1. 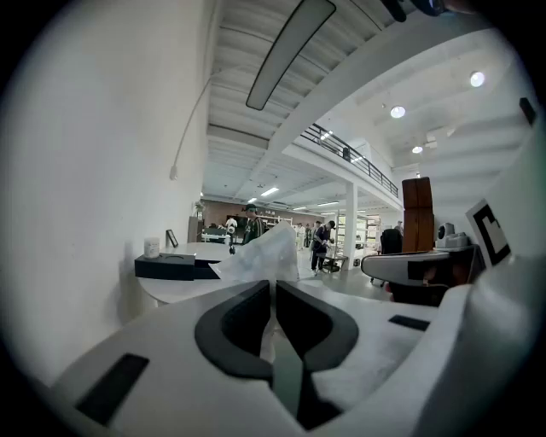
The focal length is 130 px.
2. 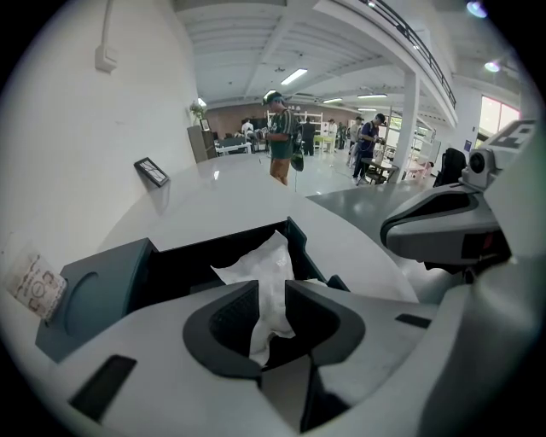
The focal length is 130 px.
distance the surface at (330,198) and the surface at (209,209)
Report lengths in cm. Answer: around 198.6 cm
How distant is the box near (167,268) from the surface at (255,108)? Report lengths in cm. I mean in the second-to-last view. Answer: around 155.8 cm
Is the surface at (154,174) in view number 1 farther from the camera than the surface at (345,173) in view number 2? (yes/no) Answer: no
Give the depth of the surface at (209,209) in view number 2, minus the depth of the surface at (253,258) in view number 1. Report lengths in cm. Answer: 15.9 cm
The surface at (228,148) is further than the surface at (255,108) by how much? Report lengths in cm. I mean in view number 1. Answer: around 137.5 cm
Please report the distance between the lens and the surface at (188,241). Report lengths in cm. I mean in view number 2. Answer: around 20.3 cm
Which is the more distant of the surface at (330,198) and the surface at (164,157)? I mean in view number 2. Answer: the surface at (330,198)
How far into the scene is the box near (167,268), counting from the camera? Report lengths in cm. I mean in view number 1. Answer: around 39.4 cm
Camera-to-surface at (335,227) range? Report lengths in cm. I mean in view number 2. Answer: around 22.1 cm
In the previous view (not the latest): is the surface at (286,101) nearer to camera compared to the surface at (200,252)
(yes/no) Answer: no
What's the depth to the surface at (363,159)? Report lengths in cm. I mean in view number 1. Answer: around 371.2 cm
